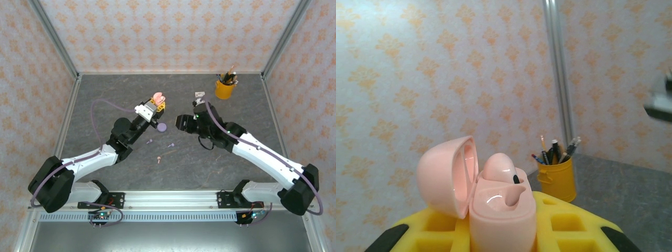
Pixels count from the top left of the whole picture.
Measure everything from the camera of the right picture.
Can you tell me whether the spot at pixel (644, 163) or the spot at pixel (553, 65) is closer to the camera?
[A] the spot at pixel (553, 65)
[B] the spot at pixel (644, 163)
B

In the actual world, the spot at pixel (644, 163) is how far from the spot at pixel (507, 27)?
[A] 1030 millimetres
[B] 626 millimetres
B

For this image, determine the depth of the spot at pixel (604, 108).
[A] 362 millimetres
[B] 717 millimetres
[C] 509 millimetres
B

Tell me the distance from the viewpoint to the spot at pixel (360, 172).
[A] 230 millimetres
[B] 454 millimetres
B

